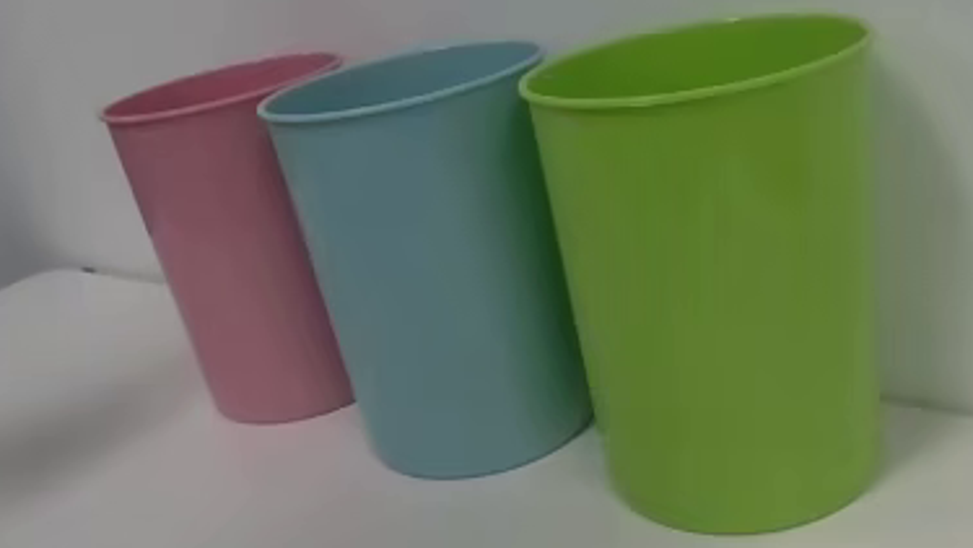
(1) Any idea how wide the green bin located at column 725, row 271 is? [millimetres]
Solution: 140 millimetres.
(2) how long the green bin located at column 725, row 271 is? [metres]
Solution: 0.266 metres.
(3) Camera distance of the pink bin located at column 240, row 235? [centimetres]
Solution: 64.1 centimetres.
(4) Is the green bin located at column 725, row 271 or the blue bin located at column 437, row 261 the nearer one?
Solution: The green bin.
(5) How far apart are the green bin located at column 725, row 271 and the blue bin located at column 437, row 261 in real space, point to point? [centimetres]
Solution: 16.4 centimetres.
